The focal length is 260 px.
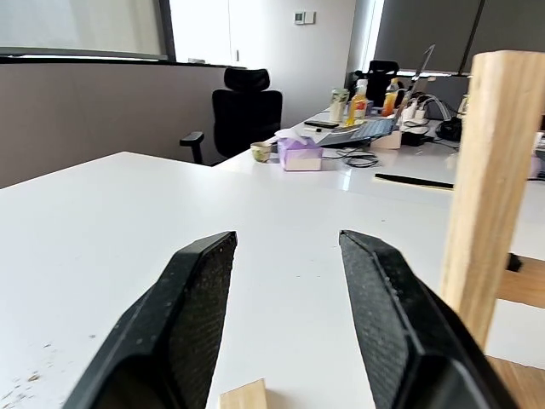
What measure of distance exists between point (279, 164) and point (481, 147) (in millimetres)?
574

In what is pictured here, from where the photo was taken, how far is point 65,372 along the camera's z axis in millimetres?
200

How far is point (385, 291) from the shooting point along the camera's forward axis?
0.062 m

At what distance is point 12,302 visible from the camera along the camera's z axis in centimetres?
25.4

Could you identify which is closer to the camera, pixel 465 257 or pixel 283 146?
pixel 465 257

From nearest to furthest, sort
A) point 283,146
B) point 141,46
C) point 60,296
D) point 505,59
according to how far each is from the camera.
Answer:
point 505,59 < point 60,296 < point 283,146 < point 141,46

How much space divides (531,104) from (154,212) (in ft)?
1.446

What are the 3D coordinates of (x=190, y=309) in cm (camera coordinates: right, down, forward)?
(-2.2, 2.1, 6.2)

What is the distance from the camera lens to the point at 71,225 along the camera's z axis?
14.76 inches

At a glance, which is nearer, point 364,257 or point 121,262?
point 364,257

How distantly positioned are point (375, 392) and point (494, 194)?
0.335 ft

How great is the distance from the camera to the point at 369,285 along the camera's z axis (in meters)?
0.072

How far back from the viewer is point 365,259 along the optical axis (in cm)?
7.5

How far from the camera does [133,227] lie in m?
0.380

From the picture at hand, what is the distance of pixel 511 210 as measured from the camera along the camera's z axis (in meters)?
0.116

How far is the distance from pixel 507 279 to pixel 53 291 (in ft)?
1.255

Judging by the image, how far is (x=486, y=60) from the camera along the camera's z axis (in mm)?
103

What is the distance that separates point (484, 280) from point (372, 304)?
99mm

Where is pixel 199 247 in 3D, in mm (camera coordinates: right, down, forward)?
(-25, 8, 78)

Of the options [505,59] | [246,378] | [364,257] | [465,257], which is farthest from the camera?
[246,378]

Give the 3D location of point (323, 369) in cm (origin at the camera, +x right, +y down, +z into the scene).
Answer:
(3.4, 12.1, 21.1)

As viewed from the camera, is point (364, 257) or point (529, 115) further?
point (529, 115)

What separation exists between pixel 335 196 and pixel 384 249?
0.436m
